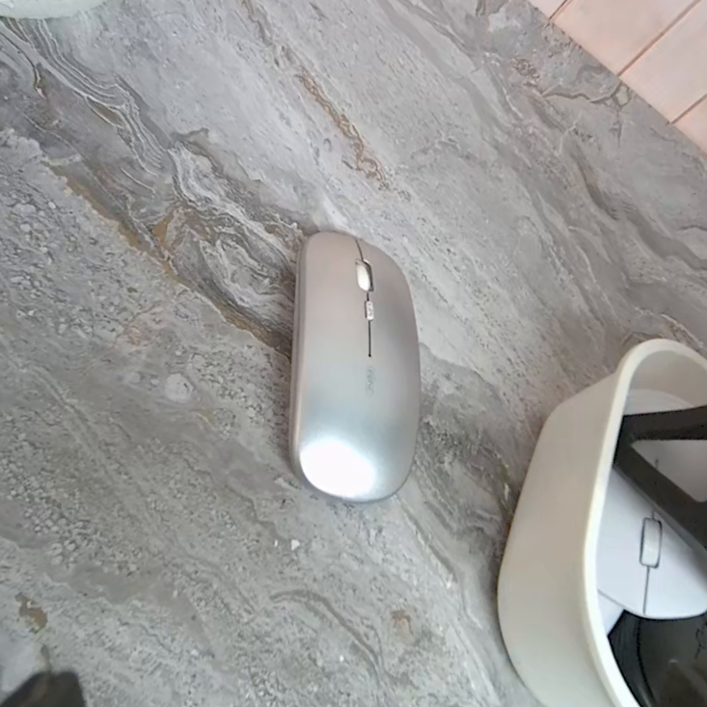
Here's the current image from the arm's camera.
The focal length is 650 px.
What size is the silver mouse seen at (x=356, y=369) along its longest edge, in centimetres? 10.4 cm
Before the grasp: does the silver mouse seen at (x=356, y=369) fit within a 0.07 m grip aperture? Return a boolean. true
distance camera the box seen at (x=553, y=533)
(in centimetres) 24.8 cm
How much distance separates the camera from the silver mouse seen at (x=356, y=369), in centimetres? 25.4 cm
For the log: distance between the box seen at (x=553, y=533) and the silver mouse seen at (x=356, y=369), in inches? 3.8 in
